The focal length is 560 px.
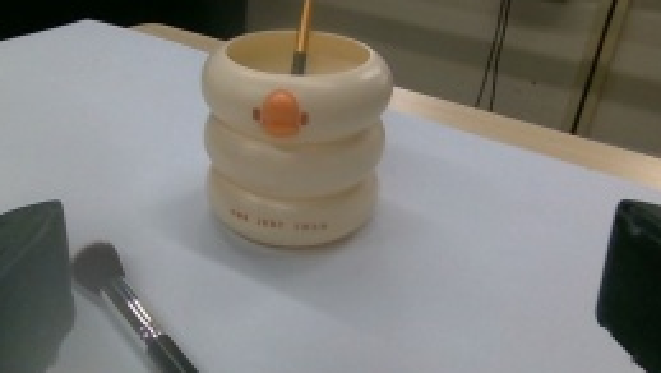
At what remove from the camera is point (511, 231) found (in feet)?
1.116

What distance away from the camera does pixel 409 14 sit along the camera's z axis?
5.170 ft

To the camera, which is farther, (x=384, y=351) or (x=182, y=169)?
(x=182, y=169)

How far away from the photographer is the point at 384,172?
0.393 meters

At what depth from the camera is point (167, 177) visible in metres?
0.366

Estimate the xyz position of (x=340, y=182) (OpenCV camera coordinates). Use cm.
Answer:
(0.5, -0.2, 28.9)

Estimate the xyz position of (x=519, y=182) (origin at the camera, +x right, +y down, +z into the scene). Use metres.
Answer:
(0.128, -0.003, 0.390)

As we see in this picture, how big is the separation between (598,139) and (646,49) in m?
0.244

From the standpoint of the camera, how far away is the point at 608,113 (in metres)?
1.461

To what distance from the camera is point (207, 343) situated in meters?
0.246

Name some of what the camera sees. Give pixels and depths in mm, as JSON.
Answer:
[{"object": "makeup brush", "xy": [167, 353], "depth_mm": 225}, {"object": "holder", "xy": [294, 134], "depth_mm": 262}]

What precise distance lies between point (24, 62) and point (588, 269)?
20.71 inches

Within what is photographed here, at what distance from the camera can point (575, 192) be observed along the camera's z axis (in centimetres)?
38.4

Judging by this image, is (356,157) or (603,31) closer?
(356,157)

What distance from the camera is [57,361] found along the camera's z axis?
0.229 m

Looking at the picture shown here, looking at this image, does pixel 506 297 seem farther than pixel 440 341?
Yes

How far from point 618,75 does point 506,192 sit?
1.221 m

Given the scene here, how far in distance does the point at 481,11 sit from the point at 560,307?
1.336 m
